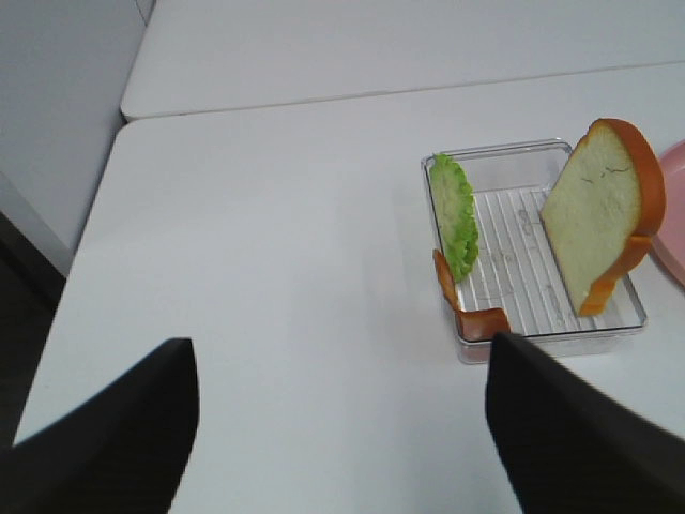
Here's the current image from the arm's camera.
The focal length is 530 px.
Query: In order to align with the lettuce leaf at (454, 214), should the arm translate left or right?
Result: right
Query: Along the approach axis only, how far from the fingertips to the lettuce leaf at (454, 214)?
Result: around 30 centimeters
